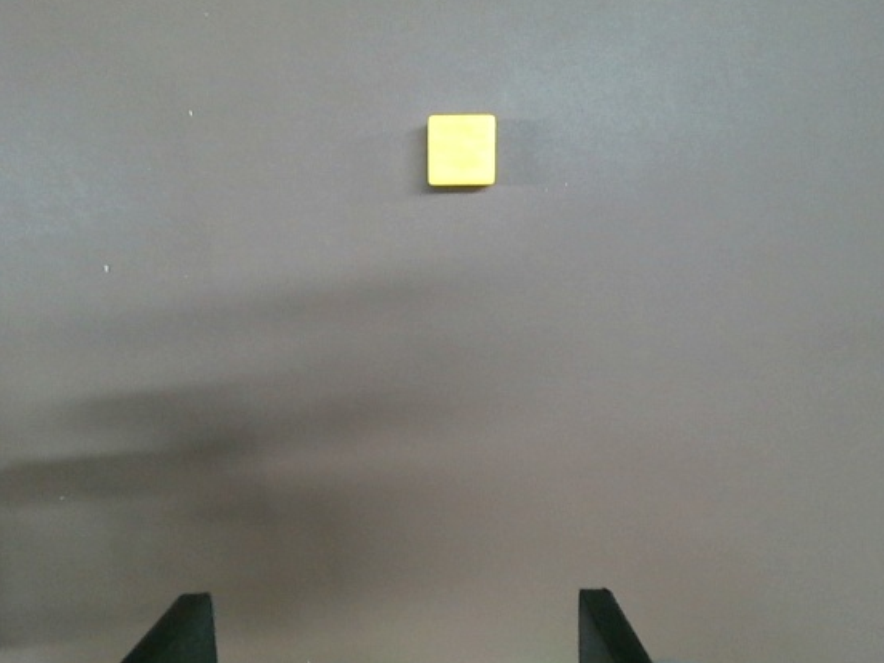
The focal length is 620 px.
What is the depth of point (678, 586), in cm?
61.5
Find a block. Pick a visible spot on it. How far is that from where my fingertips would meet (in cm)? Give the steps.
Where the fingertips would meet: pixel (397, 601), depth ≈ 16.4 cm
Block: pixel (463, 148), depth ≈ 46.0 cm
Ahead = object depth - fingertip depth = 46.0 - 16.4 = 29.6 cm
Right of the fingertips ≈ 3.0 cm
Down from the fingertips ≈ -22.9 cm
Distance = √(ahead² + right² + down²) = √(29.6² + 3.0² + (-22.9)²) = 37.5 cm
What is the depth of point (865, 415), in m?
0.556
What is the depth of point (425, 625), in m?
0.638
